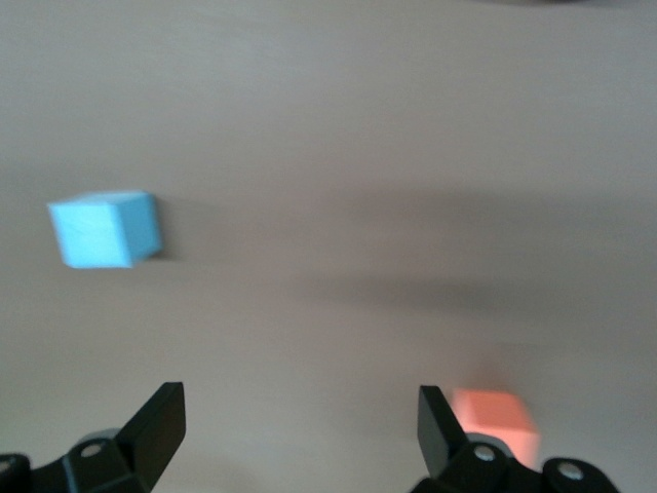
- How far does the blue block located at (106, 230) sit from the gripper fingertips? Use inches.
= 11.2
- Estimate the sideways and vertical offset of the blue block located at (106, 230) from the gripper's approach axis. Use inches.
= 7.6 left / 2.1 up
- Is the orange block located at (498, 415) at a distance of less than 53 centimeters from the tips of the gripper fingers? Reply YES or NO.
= YES
